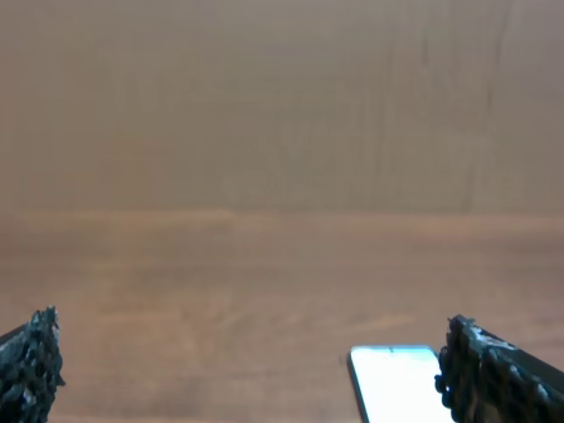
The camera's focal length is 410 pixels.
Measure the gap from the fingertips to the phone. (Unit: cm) ~28.9 centimetres.
